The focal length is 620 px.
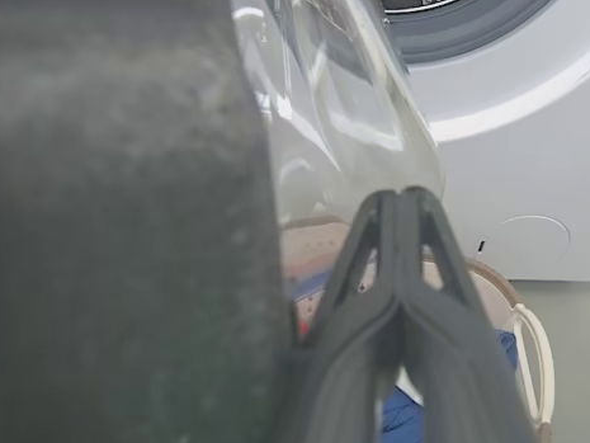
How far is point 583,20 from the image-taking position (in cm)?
49.7

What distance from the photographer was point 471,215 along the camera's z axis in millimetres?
650

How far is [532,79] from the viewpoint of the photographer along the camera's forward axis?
54.1cm

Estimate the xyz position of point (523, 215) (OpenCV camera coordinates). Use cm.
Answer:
(24.5, -0.5, 64.8)

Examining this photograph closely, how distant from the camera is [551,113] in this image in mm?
547

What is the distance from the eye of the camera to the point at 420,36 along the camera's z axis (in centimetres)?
52.8

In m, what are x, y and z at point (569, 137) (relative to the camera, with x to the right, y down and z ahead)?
(0.265, -0.080, 0.568)

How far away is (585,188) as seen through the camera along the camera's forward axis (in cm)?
61.5

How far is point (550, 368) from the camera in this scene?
487mm

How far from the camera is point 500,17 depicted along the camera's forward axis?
0.506m

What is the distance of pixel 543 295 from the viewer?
752 mm

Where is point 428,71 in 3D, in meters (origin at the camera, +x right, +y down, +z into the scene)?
(0.118, -0.136, 0.547)
